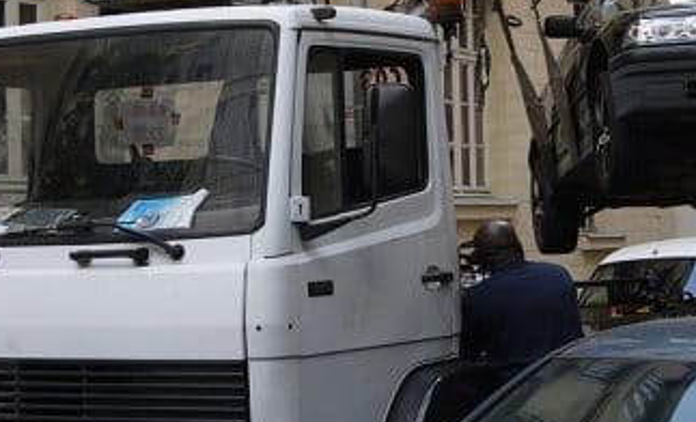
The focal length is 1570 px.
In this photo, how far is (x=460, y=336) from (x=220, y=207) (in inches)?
59.4

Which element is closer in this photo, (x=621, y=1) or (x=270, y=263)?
(x=270, y=263)

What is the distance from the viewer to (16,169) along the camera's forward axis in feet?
20.0

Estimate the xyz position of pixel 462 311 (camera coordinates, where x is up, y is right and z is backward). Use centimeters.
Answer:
(-43, 49, -672)

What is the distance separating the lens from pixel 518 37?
17.8 m

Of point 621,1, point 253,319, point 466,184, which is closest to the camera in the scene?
point 253,319

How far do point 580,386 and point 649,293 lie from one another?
17.1 feet

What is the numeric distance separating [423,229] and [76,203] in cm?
136

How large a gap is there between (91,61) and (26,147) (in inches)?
16.2

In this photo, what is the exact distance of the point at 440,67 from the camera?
6.55m

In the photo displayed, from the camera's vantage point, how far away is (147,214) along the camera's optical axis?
5.63 meters

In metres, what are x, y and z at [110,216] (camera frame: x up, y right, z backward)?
(-0.02, -0.85, -5.73)

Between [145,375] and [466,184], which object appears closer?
[145,375]

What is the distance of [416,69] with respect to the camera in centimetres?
642

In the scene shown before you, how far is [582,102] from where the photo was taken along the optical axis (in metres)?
8.65

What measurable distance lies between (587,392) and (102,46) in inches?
92.2

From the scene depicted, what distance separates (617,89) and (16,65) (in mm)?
2977

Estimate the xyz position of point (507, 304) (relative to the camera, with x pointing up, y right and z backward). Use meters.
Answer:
(-0.40, 0.69, -6.76)

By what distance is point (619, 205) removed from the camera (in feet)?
30.7

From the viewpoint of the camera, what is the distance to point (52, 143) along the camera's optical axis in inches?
239

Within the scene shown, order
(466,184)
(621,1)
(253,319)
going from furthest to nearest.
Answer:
(466,184), (621,1), (253,319)

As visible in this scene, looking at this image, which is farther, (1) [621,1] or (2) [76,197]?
(1) [621,1]

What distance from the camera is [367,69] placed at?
6.13m
